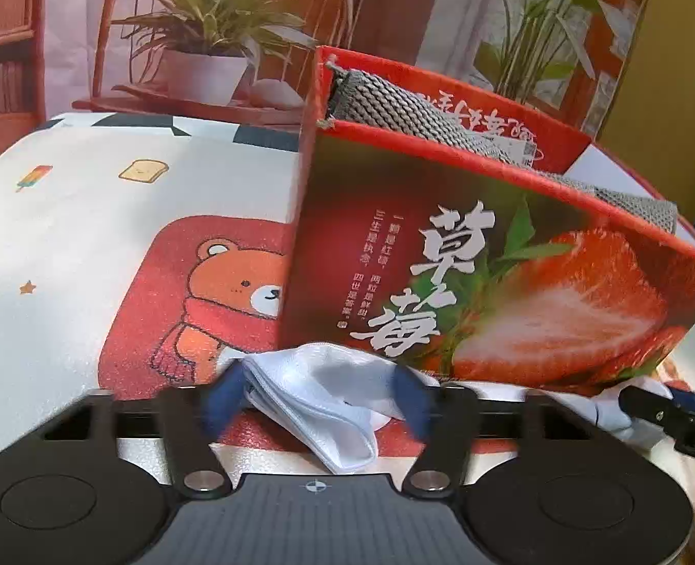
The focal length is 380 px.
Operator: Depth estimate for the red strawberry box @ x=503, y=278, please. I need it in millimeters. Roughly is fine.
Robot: 158
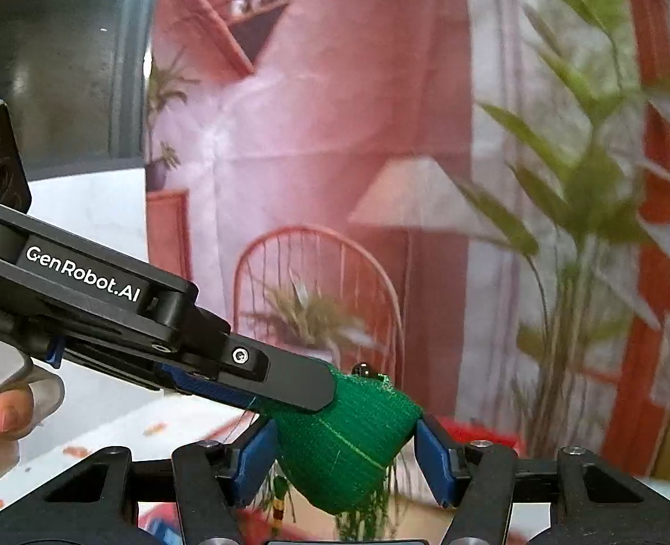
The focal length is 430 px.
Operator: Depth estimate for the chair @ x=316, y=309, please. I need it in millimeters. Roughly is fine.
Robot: 856
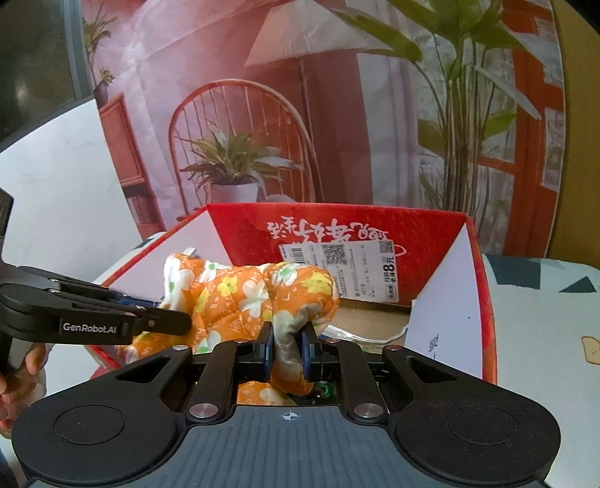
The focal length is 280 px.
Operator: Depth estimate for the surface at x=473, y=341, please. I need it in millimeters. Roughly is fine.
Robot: 127
